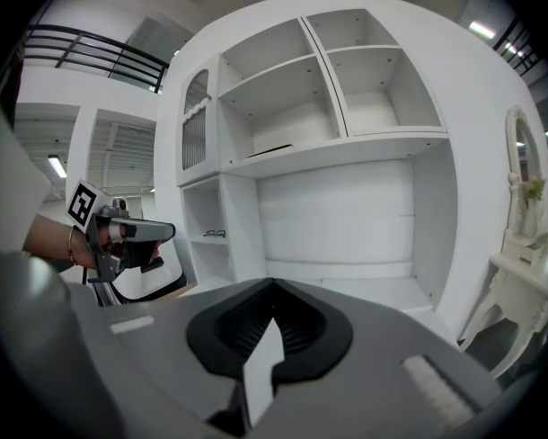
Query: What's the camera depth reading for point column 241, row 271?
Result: 52 cm
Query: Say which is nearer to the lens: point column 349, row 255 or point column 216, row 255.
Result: point column 349, row 255
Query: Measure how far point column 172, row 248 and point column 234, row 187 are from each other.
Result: 79 cm
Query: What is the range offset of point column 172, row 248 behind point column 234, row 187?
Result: 36 cm
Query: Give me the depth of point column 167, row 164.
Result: 105 cm
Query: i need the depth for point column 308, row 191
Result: 57 cm
